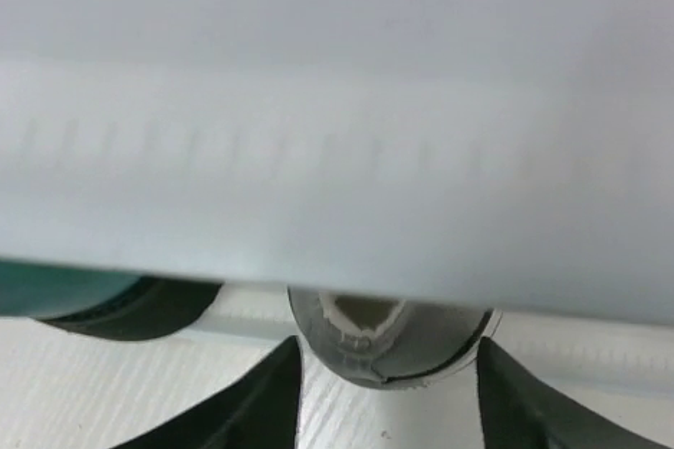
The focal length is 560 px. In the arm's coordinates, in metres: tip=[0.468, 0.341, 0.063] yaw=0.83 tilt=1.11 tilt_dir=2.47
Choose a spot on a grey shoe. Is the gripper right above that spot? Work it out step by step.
Grey shoe: at (387, 336)
Where the gripper would land: (388, 351)
Error right in the image ~ 0.003 m
Error up in the image ~ 0.001 m
Image right, in the arm's axes = (cos(yaw), sin(yaw)) = (cos(0.83), sin(0.83)) = (0.675, 0.738)
Image up, in the arm's axes = (-sin(yaw), cos(yaw)) = (-0.738, 0.675)
Move = error right * image right + error up * image up = 0.003 * (0.675, 0.738) + 0.001 * (-0.738, 0.675) = (0.001, 0.003) m
Target = tip + move = (0.468, 0.341) + (0.001, 0.003) = (0.469, 0.344) m
Distance to move = sqrt(0.001**2 + 0.003**2) = 0.003 m
Lined up (within 0.02 m)? 0.003 < 0.02, so yes
